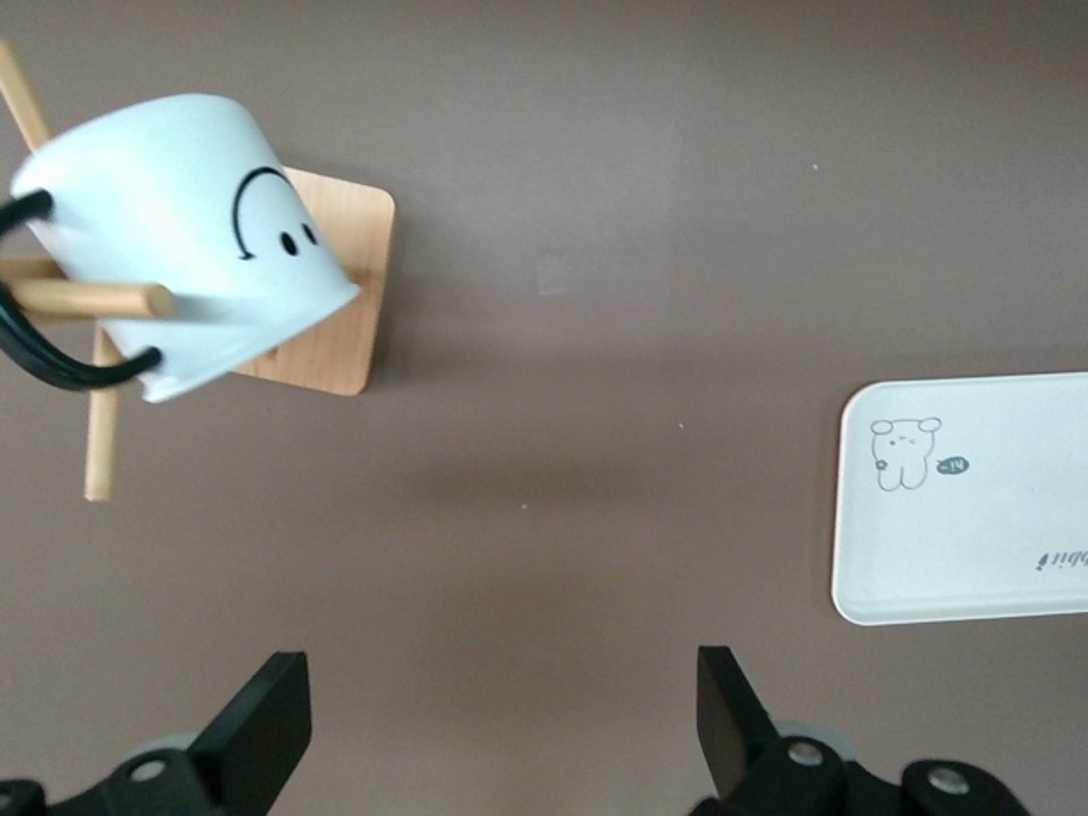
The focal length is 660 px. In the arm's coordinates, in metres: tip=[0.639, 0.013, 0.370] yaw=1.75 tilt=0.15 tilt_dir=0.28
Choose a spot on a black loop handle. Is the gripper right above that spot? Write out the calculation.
Black loop handle: pixel (39, 357)
Going straight down, the gripper lands at: (528, 383)
Error right in the image ≈ -0.140 m
Error up in the image ≈ 0.073 m
Image right, in the arm's axes = (cos(yaw), sin(yaw)) = (cos(1.75), sin(1.75)) = (-0.178, 0.984)
Image up, in the arm's axes = (-sin(yaw), cos(yaw)) = (-0.984, -0.178)
Move = error right × image right + error up × image up = -0.140 × (-0.178, 0.984) + 0.073 × (-0.984, -0.178) = (-0.047, -0.151) m
Goal = tip + move = (0.639, 0.013) + (-0.047, -0.151) = (0.592, -0.138) m
Length of the move = √((-0.047)² + (-0.151)²) = 0.158 m
Lined up (within 0.02 m)? 0.158 ≥ 0.02, so no
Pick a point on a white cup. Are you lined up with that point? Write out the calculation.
White cup: pixel (172, 194)
Going straight down, the gripper lands at: (528, 383)
Error right in the image ≈ -0.103 m
Error up in the image ≈ 0.120 m
Image right, in the arm's axes = (cos(yaw), sin(yaw)) = (cos(1.75), sin(1.75)) = (-0.178, 0.984)
Image up, in the arm's axes = (-sin(yaw), cos(yaw)) = (-0.984, -0.178)
Move = error right × image right + error up × image up = -0.103 × (-0.178, 0.984) + 0.120 × (-0.984, -0.178) = (-0.100, -0.123) m
Goal = tip + move = (0.639, 0.013) + (-0.100, -0.123) = (0.539, -0.110) m
Length of the move = √((-0.100)² + (-0.123)²) = 0.159 m
Lined up (within 0.02 m)? 0.159 ≥ 0.02, so no
